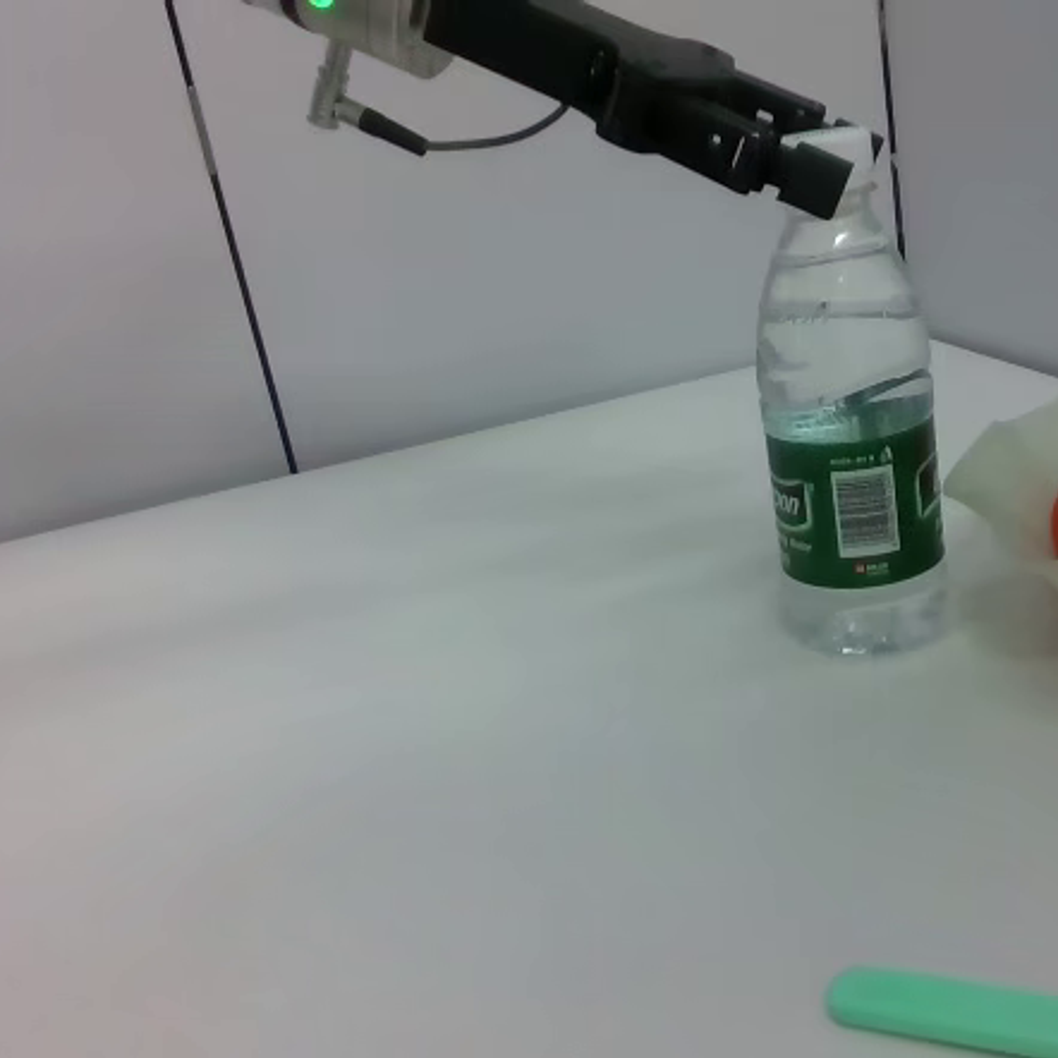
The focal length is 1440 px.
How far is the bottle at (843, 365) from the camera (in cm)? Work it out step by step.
Actual size ≈ 17.8 cm
Opposite edges: (826, 131), (864, 651)
Size in pixels = √((864 - 826)² + (651 - 131)²) = 521 px
Distance from the camera = focal length · actual size / size in pixels = 1440 · 17.8 / 521 = 49.2 cm
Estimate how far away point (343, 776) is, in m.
0.492
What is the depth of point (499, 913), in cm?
40.4
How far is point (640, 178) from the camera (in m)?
0.874
